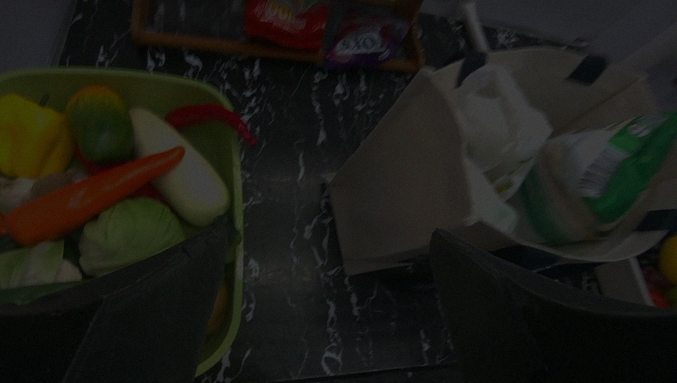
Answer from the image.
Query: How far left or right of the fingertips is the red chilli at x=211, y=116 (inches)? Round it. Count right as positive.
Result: -6
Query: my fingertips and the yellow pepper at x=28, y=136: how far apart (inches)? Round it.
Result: 16
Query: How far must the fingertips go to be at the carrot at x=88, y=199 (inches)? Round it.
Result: 12
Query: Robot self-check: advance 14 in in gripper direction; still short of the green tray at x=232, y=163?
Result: no
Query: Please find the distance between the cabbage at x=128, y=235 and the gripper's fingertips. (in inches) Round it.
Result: 11
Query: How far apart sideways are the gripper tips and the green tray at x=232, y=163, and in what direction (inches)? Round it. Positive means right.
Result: -5
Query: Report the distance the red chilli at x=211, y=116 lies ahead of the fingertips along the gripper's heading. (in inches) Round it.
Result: 10
